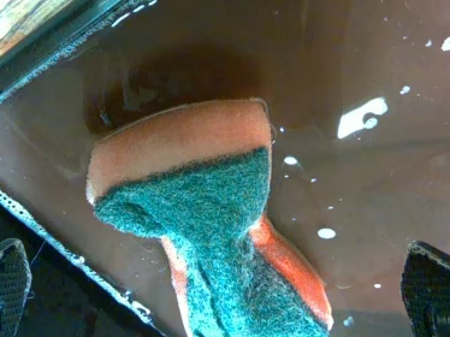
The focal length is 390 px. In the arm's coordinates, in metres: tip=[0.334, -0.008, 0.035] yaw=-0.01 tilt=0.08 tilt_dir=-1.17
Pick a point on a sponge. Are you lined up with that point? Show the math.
Sponge: pixel (181, 169)
Going straight down, the gripper lands at: (211, 225)
Error right in the picture ≈ -0.008 m
Error up in the picture ≈ 0.018 m
Picture right, in the arm's axes = (cos(yaw), sin(yaw)) = (cos(-0.01), sin(-0.01)) = (1.000, -0.010)
Picture up, in the arm's axes = (-sin(yaw), cos(yaw)) = (0.010, 1.000)
Move = error right × picture right + error up × picture up = -0.008 × (1.000, -0.010) + 0.018 × (0.010, 1.000) = (-0.008, 0.018) m
Target = tip + move = (0.334, -0.008) + (-0.008, 0.018) = (0.326, 0.010) m
Length of the move = √((-0.008)² + 0.018²) = 0.01970 m
Lined up (within 0.02 m)? 0.01970 < 0.02, so yes
